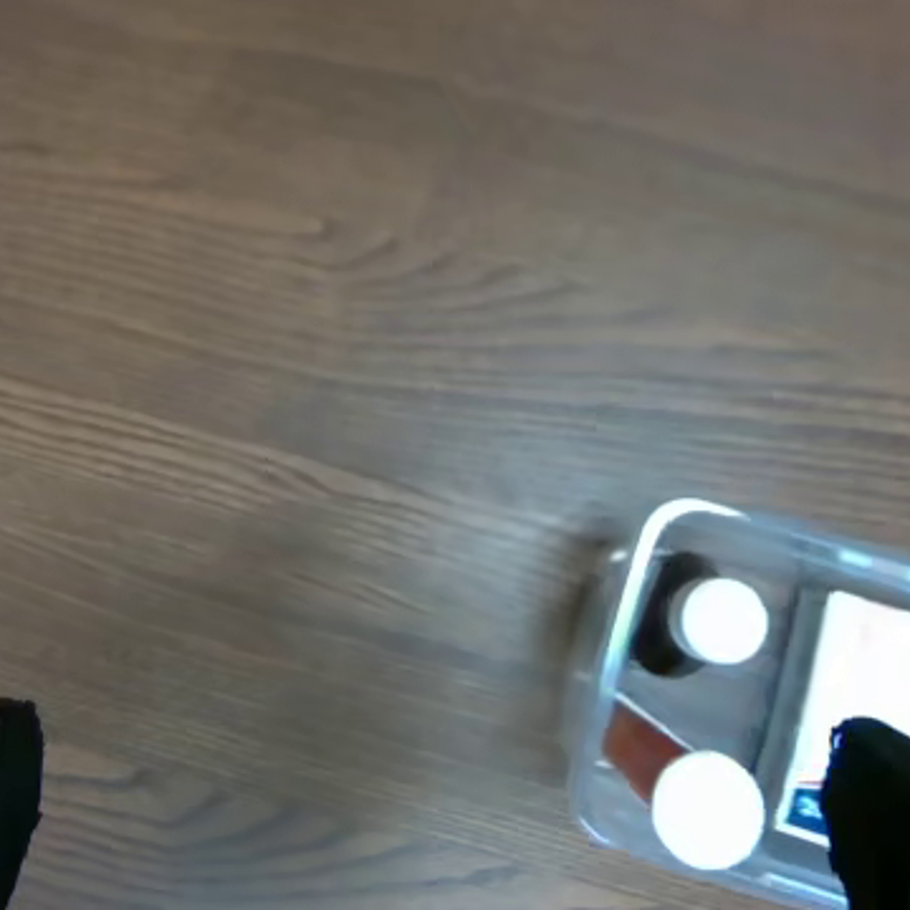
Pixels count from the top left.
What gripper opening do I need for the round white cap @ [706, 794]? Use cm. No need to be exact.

4

